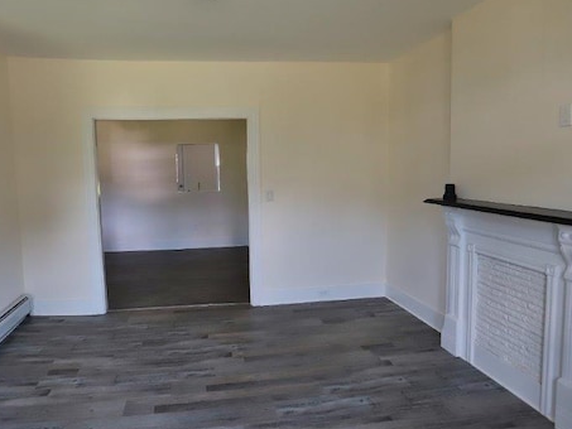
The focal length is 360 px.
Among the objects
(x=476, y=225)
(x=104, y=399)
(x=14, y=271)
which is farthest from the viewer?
(x=14, y=271)

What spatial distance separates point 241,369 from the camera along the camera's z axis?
8.63ft

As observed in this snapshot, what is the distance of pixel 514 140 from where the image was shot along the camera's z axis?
2335 millimetres

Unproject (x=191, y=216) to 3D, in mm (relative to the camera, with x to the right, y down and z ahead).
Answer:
(-1828, 31, 6792)

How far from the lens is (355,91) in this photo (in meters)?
3.81

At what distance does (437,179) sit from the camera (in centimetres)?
320

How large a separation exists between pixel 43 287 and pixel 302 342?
2.55 metres

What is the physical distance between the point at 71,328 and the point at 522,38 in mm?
4025

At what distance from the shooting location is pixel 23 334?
3005 millimetres

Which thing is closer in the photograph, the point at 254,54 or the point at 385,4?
the point at 385,4

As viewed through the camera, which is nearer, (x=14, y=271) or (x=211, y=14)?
(x=211, y=14)

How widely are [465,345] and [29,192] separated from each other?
12.9 ft

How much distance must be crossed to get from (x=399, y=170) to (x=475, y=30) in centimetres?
146

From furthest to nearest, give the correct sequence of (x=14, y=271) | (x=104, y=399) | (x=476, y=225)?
(x=14, y=271) → (x=476, y=225) → (x=104, y=399)

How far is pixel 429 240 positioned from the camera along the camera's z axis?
338cm

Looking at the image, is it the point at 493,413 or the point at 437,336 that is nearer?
the point at 493,413

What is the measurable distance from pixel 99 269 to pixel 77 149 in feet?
3.91

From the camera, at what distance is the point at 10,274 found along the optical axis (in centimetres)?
306

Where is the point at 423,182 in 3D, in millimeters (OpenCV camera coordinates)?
(1206, -294, 3389)

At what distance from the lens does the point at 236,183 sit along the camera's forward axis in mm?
6952

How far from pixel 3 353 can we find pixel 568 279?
379 cm

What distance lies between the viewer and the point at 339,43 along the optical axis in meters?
3.10

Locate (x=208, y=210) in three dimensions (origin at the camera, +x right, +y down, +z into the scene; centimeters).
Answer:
(-150, -9, 686)
